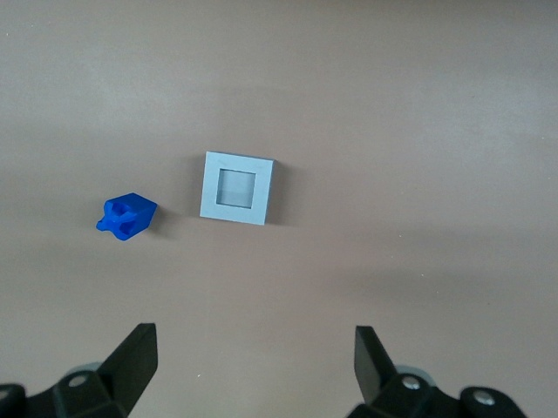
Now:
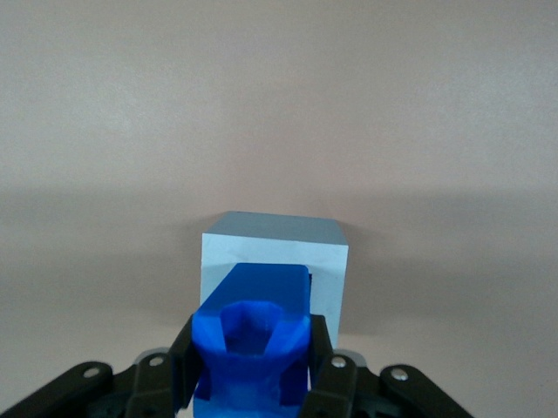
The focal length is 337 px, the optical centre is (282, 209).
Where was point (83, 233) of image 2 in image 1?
[136, 160]
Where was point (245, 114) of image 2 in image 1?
[229, 100]
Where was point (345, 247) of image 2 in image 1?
[271, 162]
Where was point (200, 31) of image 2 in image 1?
[209, 55]
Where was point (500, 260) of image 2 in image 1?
[361, 186]
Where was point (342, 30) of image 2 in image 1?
[281, 60]
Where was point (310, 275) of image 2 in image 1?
[255, 174]
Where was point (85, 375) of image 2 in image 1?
on the gripper
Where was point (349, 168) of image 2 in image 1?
[282, 132]
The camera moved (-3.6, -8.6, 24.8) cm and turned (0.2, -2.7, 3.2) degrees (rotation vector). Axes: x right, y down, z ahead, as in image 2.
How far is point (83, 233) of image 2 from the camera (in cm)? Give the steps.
Same point in image 1: (136, 160)
Lens distortion: small
Corrected for the turn = (136, 160) rotated by (-0.2, 2.7, -3.2) degrees = (152, 170)
Shift in x = 152 - 83 = 69 px
Pixels from centre = 152 - 282 = -130 px
Depth = (focal length * move right - pixels from centre * move ahead) / shift = (337 * (-3.6) - (-130) * 24.8) / 69 = (-1213.2 - (-3224)) / 69 = 2010.8 / 69 = 29.1 cm
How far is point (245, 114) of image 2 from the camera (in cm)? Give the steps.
Same point in image 1: (229, 100)
Lens distortion: small
Corrected for the turn = (229, 100) rotated by (-0.2, 2.7, -3.2) degrees = (239, 105)
Shift in y = 105 - 114 = -9 px, too small to triangulate
Depth ~ 26.9 cm
